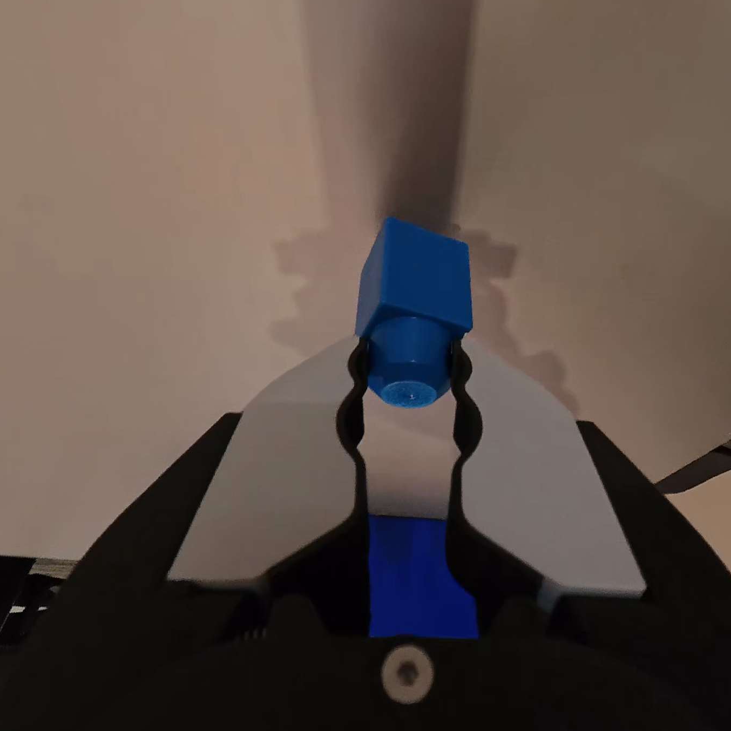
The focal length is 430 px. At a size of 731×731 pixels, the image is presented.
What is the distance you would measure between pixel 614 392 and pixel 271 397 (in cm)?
22.5

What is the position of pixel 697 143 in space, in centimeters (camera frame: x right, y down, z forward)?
(11.4, -7.6, 13.8)

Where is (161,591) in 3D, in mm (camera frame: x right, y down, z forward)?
(-28, 32, 64)

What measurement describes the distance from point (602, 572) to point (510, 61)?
139mm

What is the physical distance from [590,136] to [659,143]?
24mm

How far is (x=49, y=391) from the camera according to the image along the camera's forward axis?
0.278 m

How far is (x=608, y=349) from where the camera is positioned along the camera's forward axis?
0.218m

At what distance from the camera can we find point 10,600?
38.93 inches

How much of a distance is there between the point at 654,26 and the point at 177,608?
177mm

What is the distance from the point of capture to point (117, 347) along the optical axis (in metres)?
0.243

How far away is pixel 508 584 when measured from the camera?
65mm

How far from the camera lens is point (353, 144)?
151 millimetres

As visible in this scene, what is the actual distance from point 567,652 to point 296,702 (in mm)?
31

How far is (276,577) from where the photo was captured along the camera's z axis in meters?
0.064

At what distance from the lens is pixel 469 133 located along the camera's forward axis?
0.473 feet

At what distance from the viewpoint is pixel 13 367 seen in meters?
0.262

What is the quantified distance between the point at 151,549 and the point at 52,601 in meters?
0.012

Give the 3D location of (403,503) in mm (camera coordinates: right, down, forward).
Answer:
(37, 125, 389)
